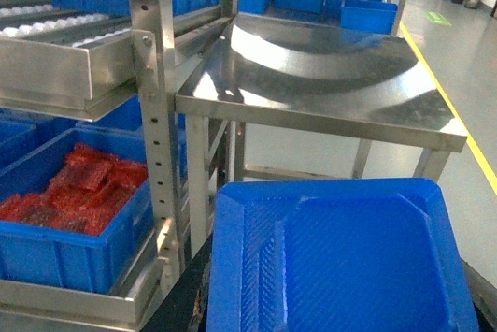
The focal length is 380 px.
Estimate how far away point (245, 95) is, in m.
0.728
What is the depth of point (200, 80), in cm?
75.7
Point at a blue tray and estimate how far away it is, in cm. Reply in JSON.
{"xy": [348, 278], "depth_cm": 6.4}
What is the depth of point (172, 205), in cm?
80.2
